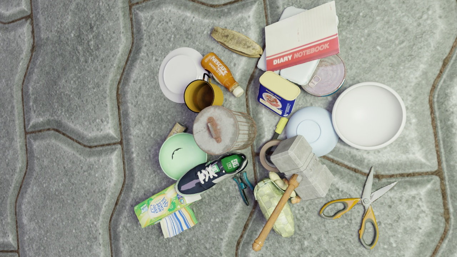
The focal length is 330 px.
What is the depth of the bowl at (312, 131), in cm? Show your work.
Opposite edges: (292, 115), (337, 142)
Real size ≈ 14.8 cm
Size in the image = sqrt((337 - 292)^2 + (142 - 115)^2) = 52 px
Depth = focal length * real size / size in the image = 330 * 14.8 / 52 = 93.9 cm
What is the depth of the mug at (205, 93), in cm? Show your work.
Opposite edges: (187, 107), (218, 86)
Real size ≈ 11.7 cm
Size in the image = sqrt((218 - 187)^2 + (107 - 86)^2) = 37 px
Depth = focal length * real size / size in the image = 330 * 11.7 / 37 = 104.4 cm
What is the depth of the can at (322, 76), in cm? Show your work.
Opposite edges: (338, 54), (310, 94)
Real size ≈ 13.6 cm
Size in the image = sqrt((338 - 310)^2 + (94 - 54)^2) = 49 px
Depth = focal length * real size / size in the image = 330 * 13.6 / 49 = 91.6 cm
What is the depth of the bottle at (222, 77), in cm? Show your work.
Opposite edges: (203, 56), (242, 94)
Real size ≈ 17.0 cm
Size in the image = sqrt((242 - 203)^2 + (94 - 56)^2) = 54 px
Depth = focal length * real size / size in the image = 330 * 17.0 / 54 = 103.9 cm
